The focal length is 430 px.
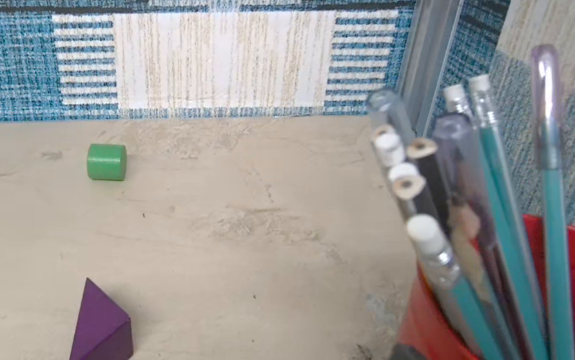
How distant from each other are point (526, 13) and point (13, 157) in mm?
482

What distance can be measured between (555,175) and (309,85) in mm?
369

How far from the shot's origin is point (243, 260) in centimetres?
32.6

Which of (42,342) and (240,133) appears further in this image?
(240,133)

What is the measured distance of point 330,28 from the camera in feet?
1.701

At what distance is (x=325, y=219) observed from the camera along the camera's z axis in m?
0.376

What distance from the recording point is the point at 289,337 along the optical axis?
0.927ft

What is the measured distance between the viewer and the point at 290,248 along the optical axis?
0.344 meters

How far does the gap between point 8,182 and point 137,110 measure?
0.194 m

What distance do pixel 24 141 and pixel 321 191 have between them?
30.3cm

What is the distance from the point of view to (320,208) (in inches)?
15.26

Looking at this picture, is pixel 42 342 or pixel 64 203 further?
pixel 64 203

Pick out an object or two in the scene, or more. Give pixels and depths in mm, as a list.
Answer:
- purple triangular wedge [97, 343]: 219 mm

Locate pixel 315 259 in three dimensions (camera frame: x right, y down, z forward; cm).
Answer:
(1.6, 5.2, 33.8)

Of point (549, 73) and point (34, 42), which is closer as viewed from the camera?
point (549, 73)

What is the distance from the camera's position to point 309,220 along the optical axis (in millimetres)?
373

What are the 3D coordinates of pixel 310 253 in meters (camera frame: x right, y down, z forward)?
(0.012, 0.049, 0.342)

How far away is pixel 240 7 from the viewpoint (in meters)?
0.481
